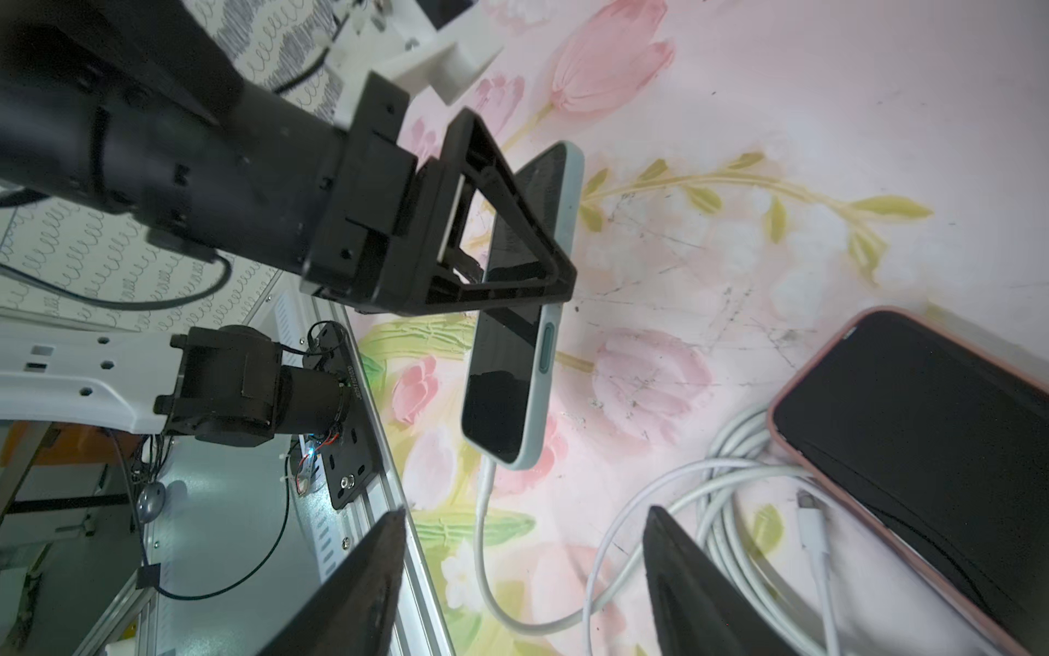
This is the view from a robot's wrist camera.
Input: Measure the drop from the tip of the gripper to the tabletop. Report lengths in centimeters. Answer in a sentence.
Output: I'd estimate 14.9 centimeters.
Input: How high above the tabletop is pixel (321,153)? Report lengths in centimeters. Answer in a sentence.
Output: Its height is 19.0 centimeters.
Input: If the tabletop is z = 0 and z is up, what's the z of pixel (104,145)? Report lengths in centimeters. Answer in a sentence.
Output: It's 23.3 centimeters up.
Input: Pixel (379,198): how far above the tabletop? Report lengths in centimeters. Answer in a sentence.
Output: Its height is 18.0 centimeters.
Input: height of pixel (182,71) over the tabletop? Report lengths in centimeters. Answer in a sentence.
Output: It's 22.5 centimeters up.
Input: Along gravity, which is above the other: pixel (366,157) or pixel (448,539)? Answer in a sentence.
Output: Pixel (366,157) is higher.
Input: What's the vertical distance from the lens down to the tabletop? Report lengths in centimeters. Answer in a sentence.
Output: It's 23.8 centimeters up.
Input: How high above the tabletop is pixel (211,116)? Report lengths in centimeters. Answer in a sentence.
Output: Its height is 21.7 centimeters.
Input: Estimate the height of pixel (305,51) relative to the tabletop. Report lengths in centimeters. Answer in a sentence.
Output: It's 10.6 centimeters up.
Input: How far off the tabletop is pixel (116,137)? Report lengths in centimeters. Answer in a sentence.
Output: It's 23.1 centimeters up.
